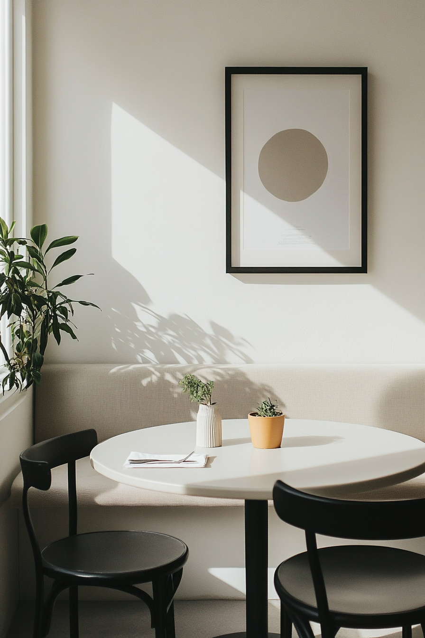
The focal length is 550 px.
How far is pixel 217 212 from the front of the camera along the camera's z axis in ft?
9.59

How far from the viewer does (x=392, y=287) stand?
115 inches

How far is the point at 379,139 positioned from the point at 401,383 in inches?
51.0

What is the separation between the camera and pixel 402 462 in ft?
5.12

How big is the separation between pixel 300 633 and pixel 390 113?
8.27 feet

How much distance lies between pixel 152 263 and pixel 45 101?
1019mm

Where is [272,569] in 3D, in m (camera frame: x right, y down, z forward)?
(0.28, 1.17, 2.56)

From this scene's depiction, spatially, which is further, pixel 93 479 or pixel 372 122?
pixel 372 122

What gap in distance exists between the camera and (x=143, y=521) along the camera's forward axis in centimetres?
257

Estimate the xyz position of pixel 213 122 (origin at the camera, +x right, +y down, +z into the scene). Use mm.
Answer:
(6, -1041, 2912)

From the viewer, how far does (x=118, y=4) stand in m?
2.88

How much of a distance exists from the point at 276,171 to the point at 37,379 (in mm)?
1602

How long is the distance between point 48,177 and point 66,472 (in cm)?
151

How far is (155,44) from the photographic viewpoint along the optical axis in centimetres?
288

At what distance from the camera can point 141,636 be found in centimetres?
220

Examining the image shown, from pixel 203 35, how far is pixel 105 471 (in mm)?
2361

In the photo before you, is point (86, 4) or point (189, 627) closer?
point (189, 627)

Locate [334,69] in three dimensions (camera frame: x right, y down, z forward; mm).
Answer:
(637, -1304, 2869)

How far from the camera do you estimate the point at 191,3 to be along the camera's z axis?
2.88 m

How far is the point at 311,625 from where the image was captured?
2307 millimetres
